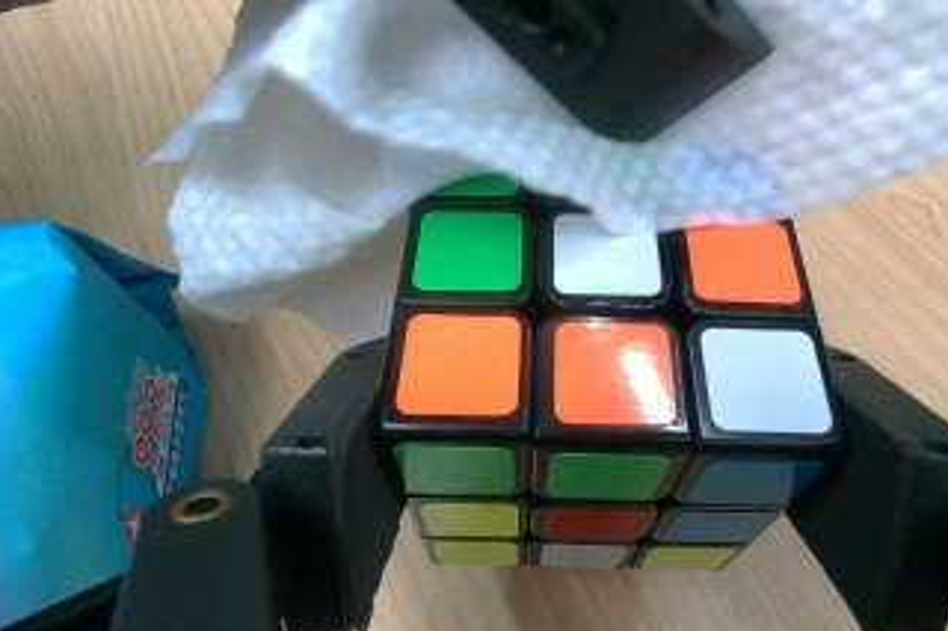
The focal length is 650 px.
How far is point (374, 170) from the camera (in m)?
0.10
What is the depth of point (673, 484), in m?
0.07
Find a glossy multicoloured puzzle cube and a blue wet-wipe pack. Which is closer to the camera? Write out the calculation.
Glossy multicoloured puzzle cube: pixel (611, 433), depth ≈ 6.6 cm
Blue wet-wipe pack: pixel (54, 380), depth ≈ 11.0 cm
Depths: 6.6 < 11.0
Closer to the camera: glossy multicoloured puzzle cube
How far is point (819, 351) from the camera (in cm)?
7.2
